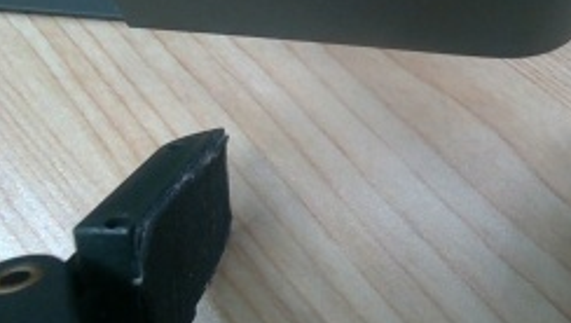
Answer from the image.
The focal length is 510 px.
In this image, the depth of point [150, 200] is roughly 2.6 in.
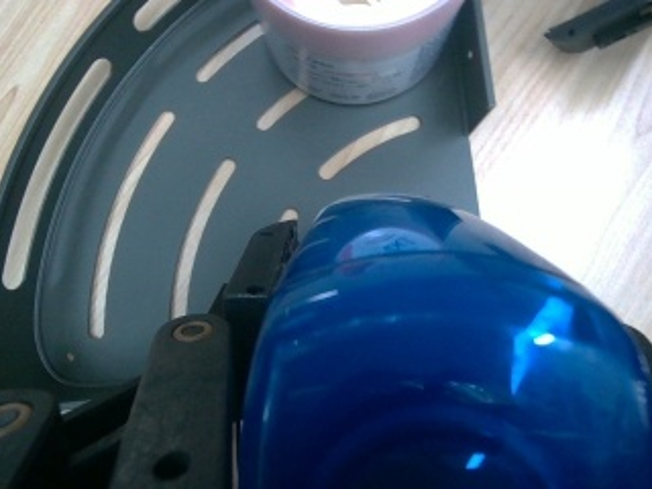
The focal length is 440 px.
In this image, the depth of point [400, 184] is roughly 8.6 in.
